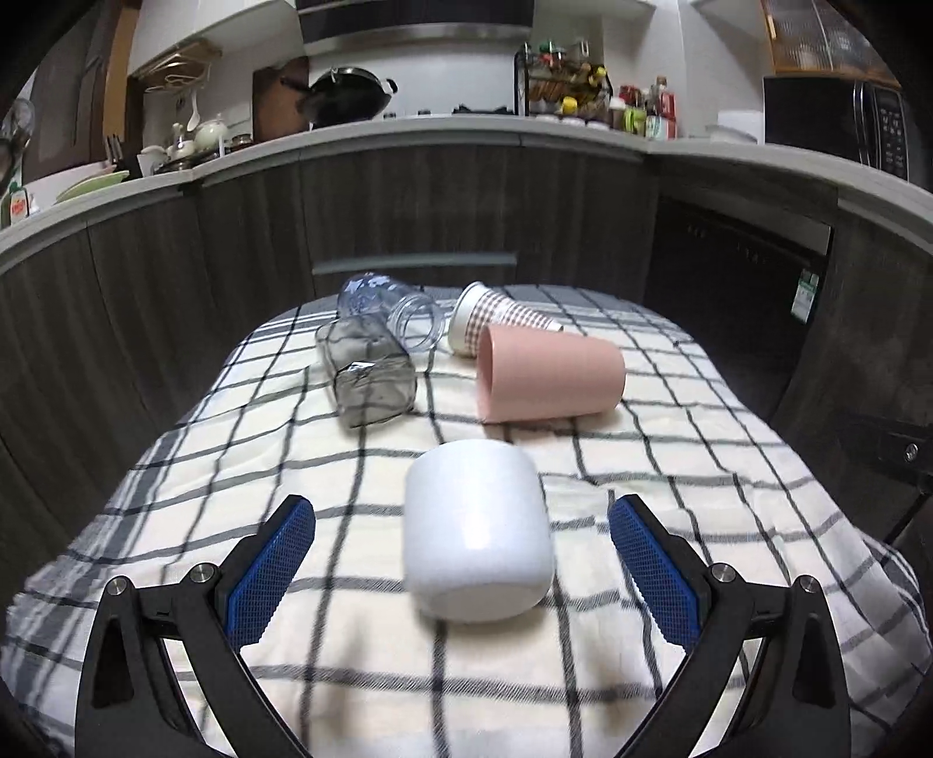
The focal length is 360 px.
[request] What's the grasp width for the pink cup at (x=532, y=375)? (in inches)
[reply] 2.4 inches.
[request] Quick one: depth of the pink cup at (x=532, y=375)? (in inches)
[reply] 9.3 inches.
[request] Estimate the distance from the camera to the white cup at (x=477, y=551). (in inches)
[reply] 4.6 inches.
